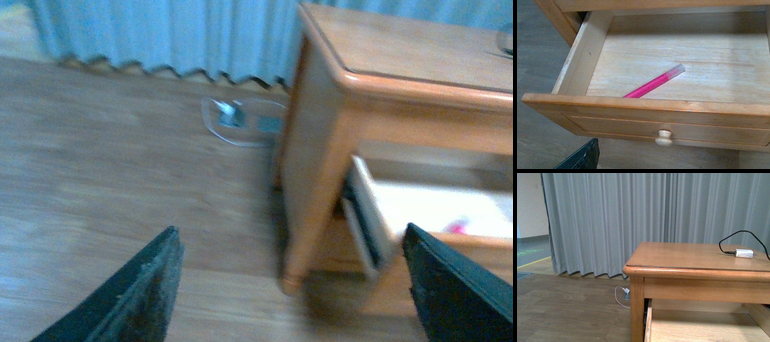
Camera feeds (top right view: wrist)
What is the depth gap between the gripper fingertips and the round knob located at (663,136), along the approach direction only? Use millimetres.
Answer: 152
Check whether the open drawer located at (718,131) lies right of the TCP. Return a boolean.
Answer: True
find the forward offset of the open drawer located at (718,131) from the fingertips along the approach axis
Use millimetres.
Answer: 141
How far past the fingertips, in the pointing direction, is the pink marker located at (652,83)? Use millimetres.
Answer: 261
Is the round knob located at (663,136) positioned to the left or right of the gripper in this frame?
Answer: left
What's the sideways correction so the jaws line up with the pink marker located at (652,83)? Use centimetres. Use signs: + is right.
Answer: -3.1
